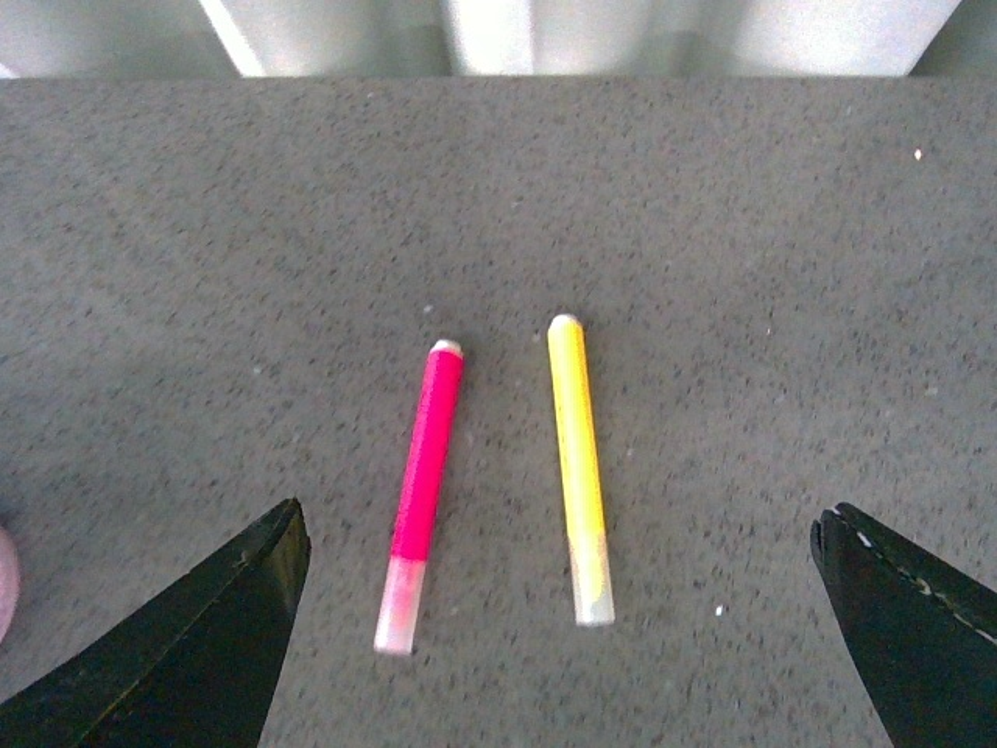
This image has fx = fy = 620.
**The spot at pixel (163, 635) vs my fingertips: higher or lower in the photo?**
lower

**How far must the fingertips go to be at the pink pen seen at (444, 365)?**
18.6 cm

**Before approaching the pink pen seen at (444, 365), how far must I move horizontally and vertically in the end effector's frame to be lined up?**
left by 3.3 cm, down by 6.5 cm

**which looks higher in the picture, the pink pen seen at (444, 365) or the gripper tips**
the pink pen seen at (444, 365)

